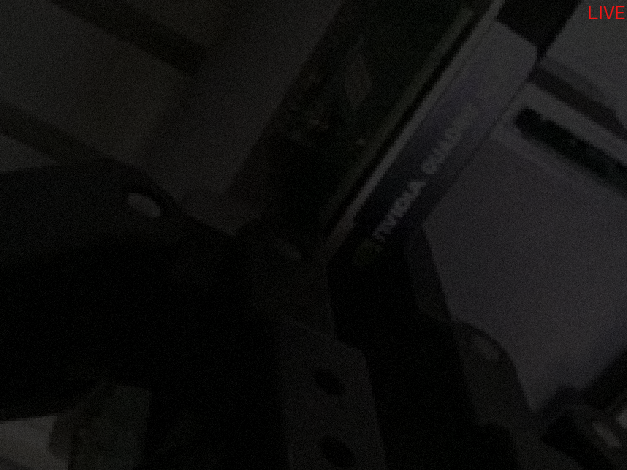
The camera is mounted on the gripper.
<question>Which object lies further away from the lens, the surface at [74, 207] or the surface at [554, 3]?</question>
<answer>The surface at [554, 3]</answer>
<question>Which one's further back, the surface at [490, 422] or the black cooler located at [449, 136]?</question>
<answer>The black cooler located at [449, 136]</answer>
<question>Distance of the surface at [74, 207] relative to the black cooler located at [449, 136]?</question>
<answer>~5.6 centimetres</answer>
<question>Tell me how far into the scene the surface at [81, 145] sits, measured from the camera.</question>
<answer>~23.9 centimetres</answer>
